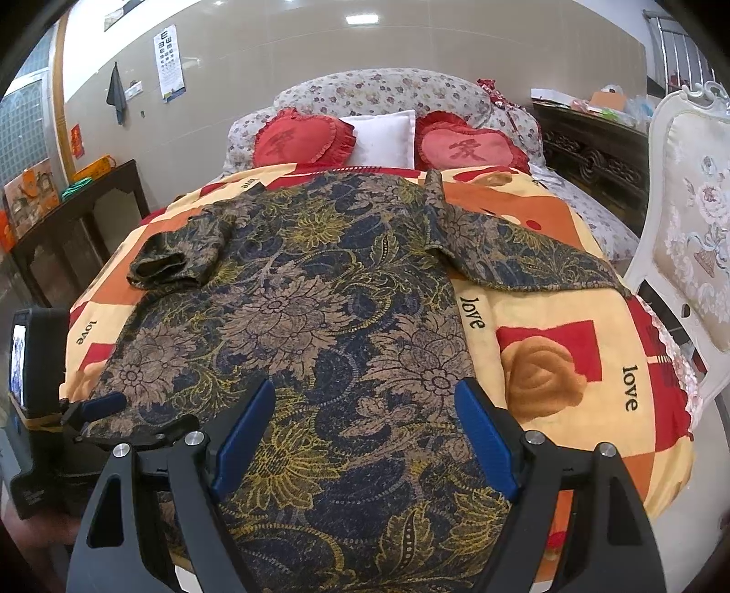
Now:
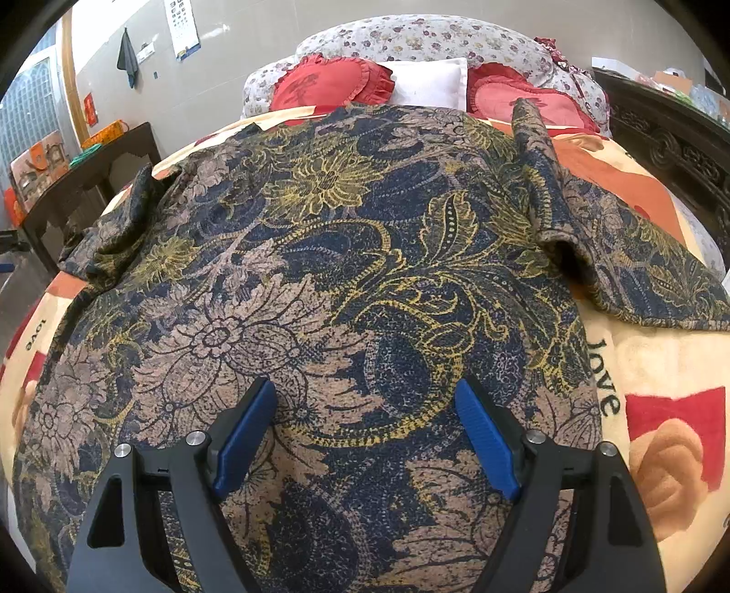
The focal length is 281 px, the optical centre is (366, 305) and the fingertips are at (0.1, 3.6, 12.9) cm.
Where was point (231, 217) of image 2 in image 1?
[261, 248]
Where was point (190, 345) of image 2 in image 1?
[260, 310]
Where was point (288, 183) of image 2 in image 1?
[295, 228]
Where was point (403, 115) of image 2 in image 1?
[361, 182]
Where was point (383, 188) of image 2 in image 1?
[351, 232]
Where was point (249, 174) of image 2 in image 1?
[268, 222]
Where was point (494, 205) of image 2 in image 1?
[409, 236]
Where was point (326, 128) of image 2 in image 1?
[315, 193]
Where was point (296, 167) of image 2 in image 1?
[299, 219]
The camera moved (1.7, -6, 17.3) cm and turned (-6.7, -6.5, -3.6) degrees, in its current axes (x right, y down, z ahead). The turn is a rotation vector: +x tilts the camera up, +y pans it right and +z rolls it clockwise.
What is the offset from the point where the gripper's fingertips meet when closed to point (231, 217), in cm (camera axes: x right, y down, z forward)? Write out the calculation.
In image 1: (261, 248)
Lens distortion: too large to triangulate
Estimated depth ≈ 22.3 cm
Right of the camera ≈ -12.2 cm
Down from the camera ≈ -8.0 cm
From the fingertips = (right, down, depth) - fingertips = (-12.2, -8.0, 22.3) - (0.1, 3.6, 12.9) = (-12.3, -11.6, 9.4) cm
Between the fingers? no
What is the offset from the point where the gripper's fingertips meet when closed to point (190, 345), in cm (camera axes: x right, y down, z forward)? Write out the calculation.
In image 1: (260, 310)
Lens distortion: too large to triangulate
Estimated depth ≈ 13.9 cm
Right of the camera ≈ -10.2 cm
Down from the camera ≈ 2.3 cm
From the fingertips = (right, down, depth) - fingertips = (-10.2, 2.3, 13.9) - (0.1, 3.6, 12.9) = (-10.3, -1.3, 1.0) cm
Between the fingers? no
